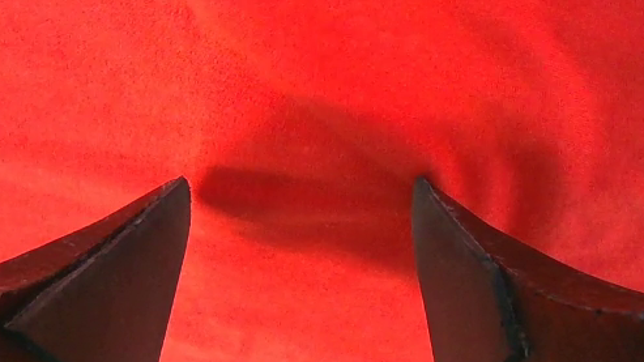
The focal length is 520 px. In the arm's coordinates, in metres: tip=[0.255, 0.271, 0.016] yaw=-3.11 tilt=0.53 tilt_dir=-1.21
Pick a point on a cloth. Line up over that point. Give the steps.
Cloth: pixel (299, 16)
Going straight down, the gripper lands at: (302, 186)
Error right in the image ≈ 0.000 m
Error up in the image ≈ 0.050 m
Image right, in the arm's axes = (cos(yaw), sin(yaw)) = (cos(-3.11), sin(-3.11)) = (-1.000, -0.032)
Image up, in the arm's axes = (-sin(yaw), cos(yaw)) = (0.032, -1.000)
Move = error right · image right + error up · image up = 0.000 · (-1.000, -0.032) + 0.050 · (0.032, -1.000) = (0.002, -0.050) m
Target = tip + move = (0.255, 0.271) + (0.002, -0.050) = (0.257, 0.221) m
Length of the move = √(0.002² + (-0.050)²) = 0.050 m
Lined up before moving (within 0.02 m)? 0.050 ≥ 0.02, so no
